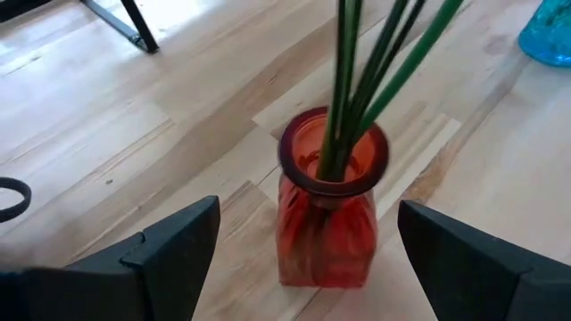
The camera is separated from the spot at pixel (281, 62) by 28.6 centimeters.
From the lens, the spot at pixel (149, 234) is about 7.2 centimeters away.
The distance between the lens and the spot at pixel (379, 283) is 17.3 centimeters.
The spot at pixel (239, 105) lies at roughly 25.9 centimeters from the camera.
